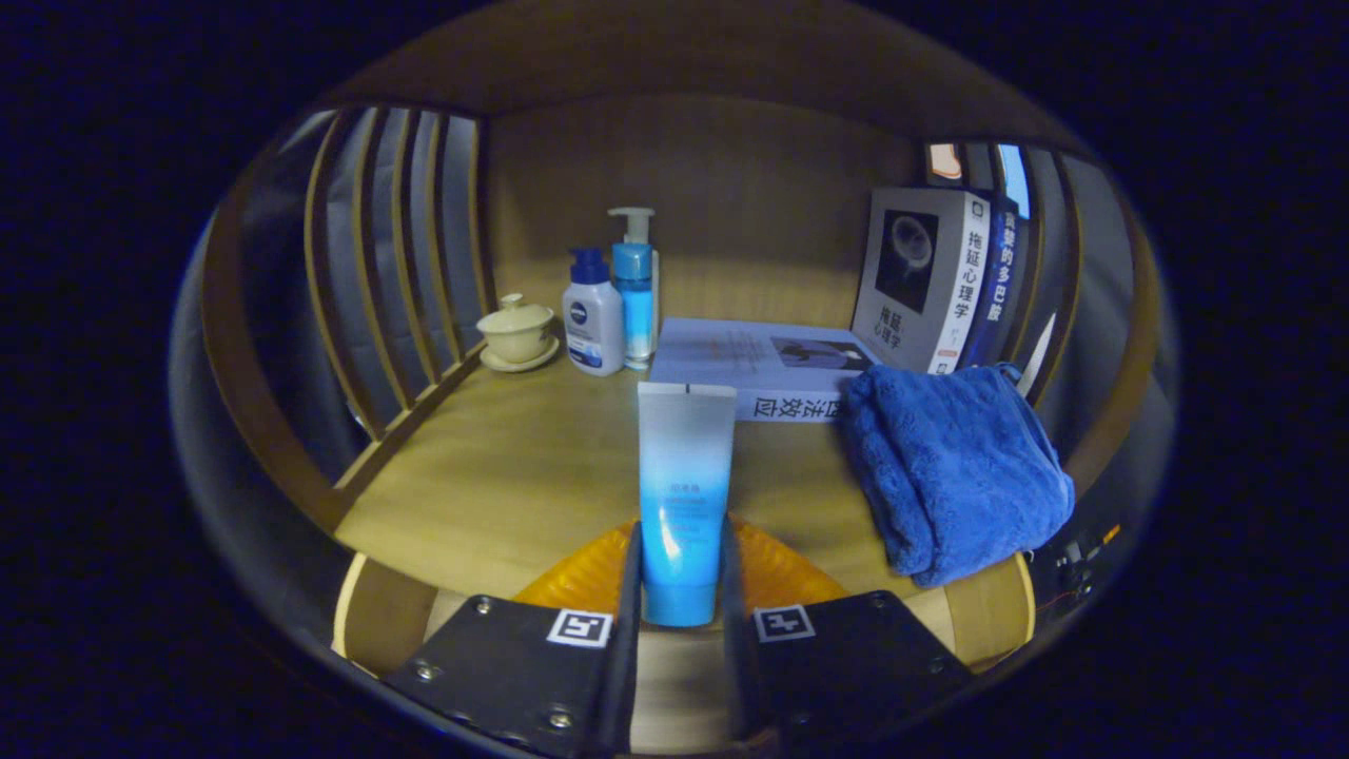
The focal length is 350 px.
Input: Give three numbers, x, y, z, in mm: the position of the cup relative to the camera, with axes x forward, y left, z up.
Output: [295, 159, 70]
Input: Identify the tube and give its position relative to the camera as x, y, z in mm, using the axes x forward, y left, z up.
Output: [124, 0, -44]
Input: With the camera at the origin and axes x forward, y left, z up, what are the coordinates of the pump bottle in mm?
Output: [306, 45, 104]
